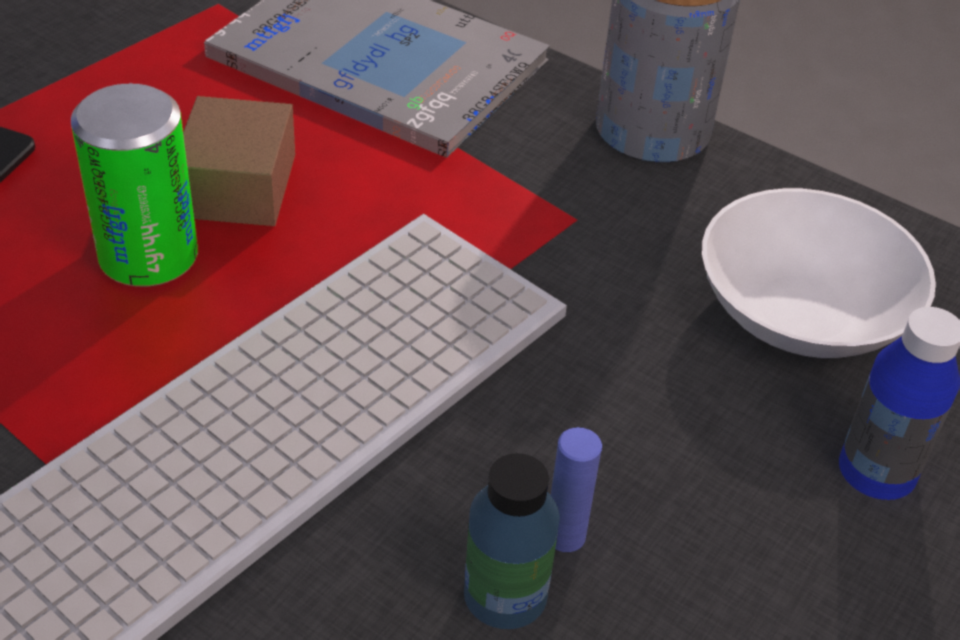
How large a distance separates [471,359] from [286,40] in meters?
0.377

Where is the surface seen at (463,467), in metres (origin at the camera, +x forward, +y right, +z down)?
(0.807, -0.010, 0.088)

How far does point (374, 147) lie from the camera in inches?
40.15

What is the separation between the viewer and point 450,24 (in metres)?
1.118

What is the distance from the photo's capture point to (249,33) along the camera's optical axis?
3.588 ft

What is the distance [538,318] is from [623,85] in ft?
0.692

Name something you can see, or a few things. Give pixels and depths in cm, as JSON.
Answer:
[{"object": "keyboard", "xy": [257, 439], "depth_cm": 79.2}, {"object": "bottle", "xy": [511, 544], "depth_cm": 67.9}]

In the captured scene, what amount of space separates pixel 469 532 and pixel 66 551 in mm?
220

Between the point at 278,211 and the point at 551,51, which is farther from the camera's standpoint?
the point at 551,51

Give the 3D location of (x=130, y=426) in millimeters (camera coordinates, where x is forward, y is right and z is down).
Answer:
(794, -205, 62)

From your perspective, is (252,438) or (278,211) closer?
(252,438)

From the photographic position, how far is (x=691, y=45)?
94.5 cm

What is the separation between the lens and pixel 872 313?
90.9cm

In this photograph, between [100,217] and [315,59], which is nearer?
[100,217]

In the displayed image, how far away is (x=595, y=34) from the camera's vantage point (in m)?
2.624

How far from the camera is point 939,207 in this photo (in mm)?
2301

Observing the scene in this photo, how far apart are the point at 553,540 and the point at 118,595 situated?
23.2 cm

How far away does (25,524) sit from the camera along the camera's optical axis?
74.1cm
